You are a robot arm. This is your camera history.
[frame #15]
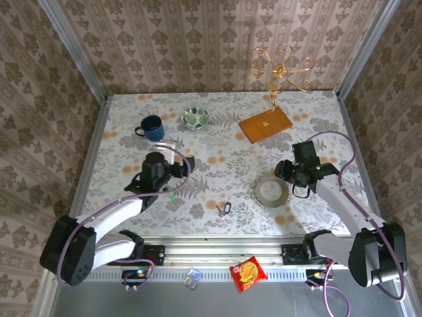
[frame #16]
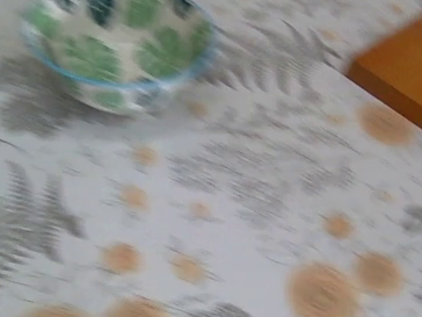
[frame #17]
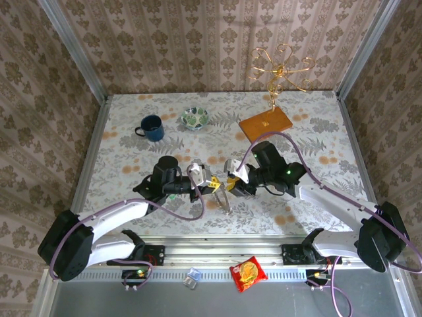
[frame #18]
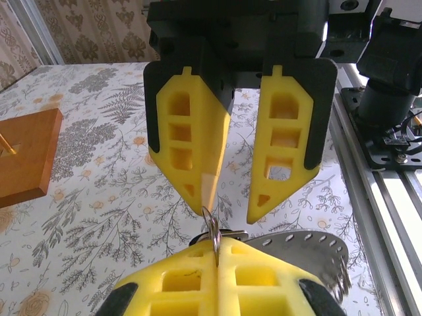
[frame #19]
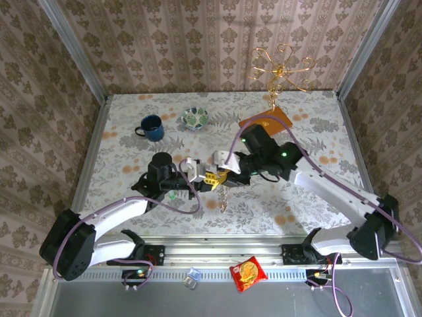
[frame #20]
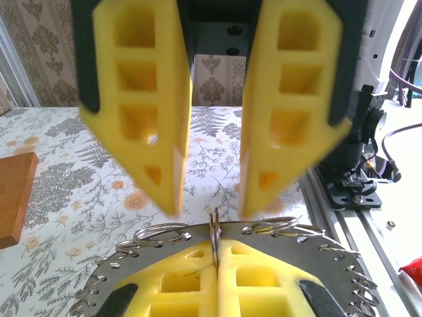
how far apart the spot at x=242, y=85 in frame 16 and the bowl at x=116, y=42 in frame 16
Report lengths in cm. 10.4 centimetres
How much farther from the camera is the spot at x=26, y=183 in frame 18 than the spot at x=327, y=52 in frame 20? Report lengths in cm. 27.7 centimetres
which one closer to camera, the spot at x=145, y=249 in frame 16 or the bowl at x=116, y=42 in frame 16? the spot at x=145, y=249 in frame 16
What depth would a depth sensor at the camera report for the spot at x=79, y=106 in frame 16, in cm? 32.4 centimetres
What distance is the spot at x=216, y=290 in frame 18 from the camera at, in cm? 6.1 centimetres
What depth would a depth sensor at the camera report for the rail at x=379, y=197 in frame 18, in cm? 29.8 centimetres
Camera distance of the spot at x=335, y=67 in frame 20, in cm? 6.5 centimetres
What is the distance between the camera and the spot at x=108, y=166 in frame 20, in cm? 46.8 centimetres
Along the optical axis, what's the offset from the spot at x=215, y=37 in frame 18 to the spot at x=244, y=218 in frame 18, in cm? 18.4 centimetres
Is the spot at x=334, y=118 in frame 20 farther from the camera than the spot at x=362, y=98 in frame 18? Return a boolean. false
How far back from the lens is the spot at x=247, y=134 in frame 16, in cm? 33.3 centimetres
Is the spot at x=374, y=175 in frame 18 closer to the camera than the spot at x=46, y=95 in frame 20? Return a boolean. true
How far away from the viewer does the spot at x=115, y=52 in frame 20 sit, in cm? 6.4 centimetres
